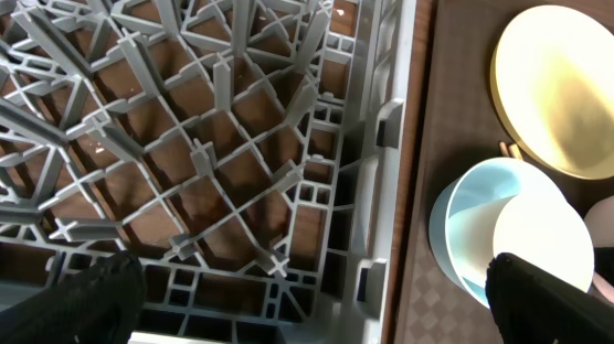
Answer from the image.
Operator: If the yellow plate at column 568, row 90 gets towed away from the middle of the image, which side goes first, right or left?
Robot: right
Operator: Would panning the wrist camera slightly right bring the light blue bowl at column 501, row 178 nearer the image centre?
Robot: yes
